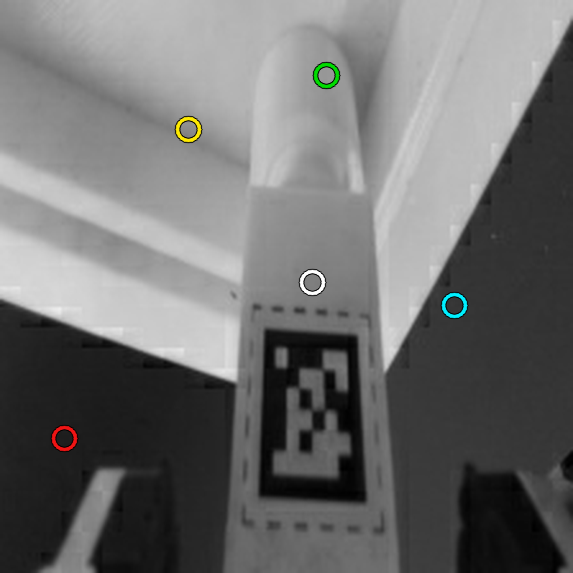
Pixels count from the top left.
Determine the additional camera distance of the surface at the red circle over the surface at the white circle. 12.0 cm
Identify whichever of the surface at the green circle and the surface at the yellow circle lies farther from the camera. The surface at the yellow circle
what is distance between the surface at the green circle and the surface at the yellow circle 5.0 cm
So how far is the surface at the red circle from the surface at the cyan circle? 19.6 cm
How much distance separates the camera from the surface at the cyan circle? 17.6 cm
